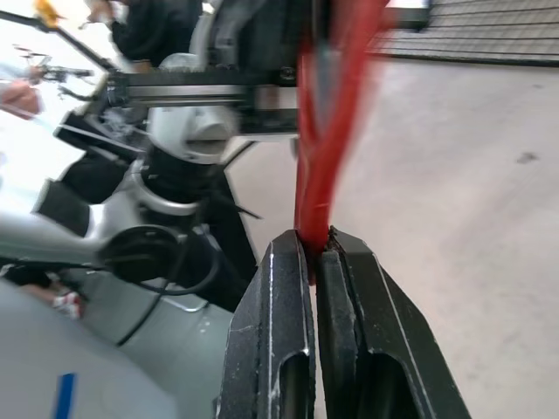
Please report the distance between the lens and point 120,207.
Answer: Roughly 280 mm from the viewpoint.
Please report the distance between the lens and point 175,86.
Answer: Roughly 124 mm from the viewpoint.
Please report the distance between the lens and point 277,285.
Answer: Roughly 68 mm from the viewpoint.
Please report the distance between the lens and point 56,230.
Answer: Roughly 252 mm from the viewpoint.
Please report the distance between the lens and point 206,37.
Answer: Roughly 137 mm from the viewpoint.
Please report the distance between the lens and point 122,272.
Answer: Roughly 285 mm from the viewpoint.
